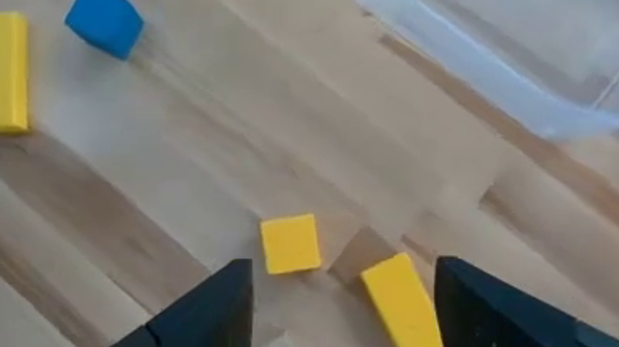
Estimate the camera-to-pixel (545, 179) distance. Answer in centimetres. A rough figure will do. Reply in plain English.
Somewhere near 32 cm.
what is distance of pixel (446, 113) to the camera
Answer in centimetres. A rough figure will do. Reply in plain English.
I'd estimate 33 cm.
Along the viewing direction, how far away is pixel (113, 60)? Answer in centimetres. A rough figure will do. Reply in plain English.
Roughly 34 cm from the viewpoint.
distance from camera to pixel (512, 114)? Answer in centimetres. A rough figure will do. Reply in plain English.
Looks like 33 cm.
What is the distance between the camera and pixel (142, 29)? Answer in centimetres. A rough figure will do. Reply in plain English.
I'd estimate 34 cm.
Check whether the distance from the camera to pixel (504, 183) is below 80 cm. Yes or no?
Yes
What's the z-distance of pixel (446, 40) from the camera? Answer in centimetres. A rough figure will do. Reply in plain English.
Roughly 31 cm from the viewpoint.
